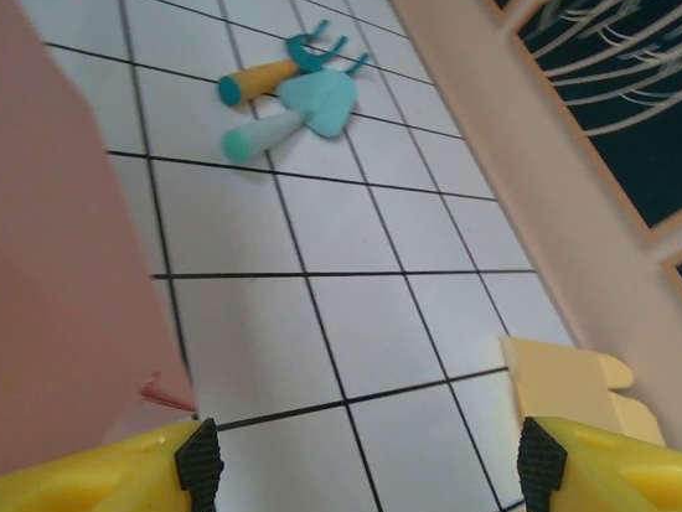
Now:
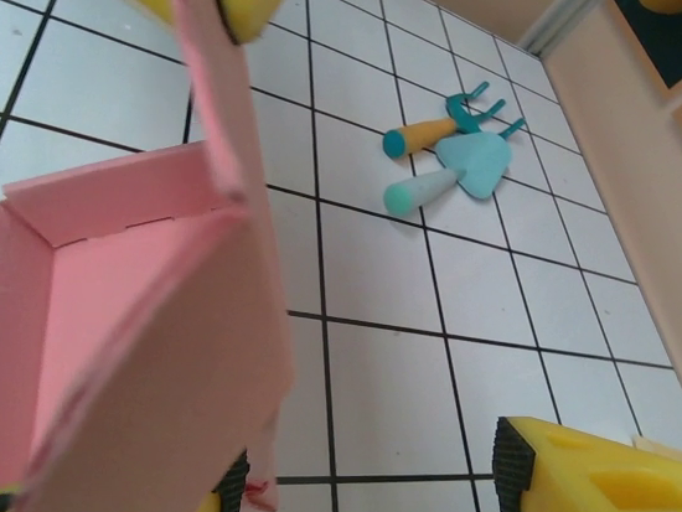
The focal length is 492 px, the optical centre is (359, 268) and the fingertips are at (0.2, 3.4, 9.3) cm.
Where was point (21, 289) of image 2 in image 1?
out of view
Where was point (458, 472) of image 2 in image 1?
[331, 401]
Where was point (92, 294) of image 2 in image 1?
out of view
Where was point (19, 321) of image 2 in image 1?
out of view
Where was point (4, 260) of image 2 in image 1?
out of view
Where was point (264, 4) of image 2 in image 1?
out of view
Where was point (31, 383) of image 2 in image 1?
out of view
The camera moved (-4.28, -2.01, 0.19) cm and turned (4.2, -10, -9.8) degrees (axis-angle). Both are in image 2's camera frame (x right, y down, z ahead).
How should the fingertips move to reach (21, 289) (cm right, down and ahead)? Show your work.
Same point in image 1: out of view, so can't triangulate
Depth ≈ 21.8 cm
Right of the camera ≈ -15.2 cm
Down from the camera ≈ 1.0 cm
Offset = (right, down, depth) − fingertips = (-15.2, 1.0, 21.8) − (0.2, 3.4, 9.3) = (-15.4, -2.4, 12.5) cm
Would the fingertips close on that exact spot? no
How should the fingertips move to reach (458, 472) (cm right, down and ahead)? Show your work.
Same point in image 1: (331, 401)
Lens distortion: small
With the camera's turn undone = (331, 401) rotated by (-4.2, 10, 9.8) degrees = (391, 441)
Shift in x = 391 − 458 = -67 px
Pixels from centre = 391 − 359 = 32 px
Depth = (focal length × move right − pixels from centre × move ahead) ÷ shift = (492 × (-4.28) − 32 × 0.19) ÷ (-67) = (-2105.76 − 6.08) ÷ (-67) = -2111.84 ÷ (-67) = 31.5 cm
Right of the camera ≈ 6.4 cm
Down from the camera ≈ 13.3 cm
Offset = (right, down, depth) − fingertips = (6.4, 13.3, 31.5) − (0.2, 3.4, 9.3) = (6.2, 9.9, 22.2) cm
Would the fingertips close on that exact spot? no
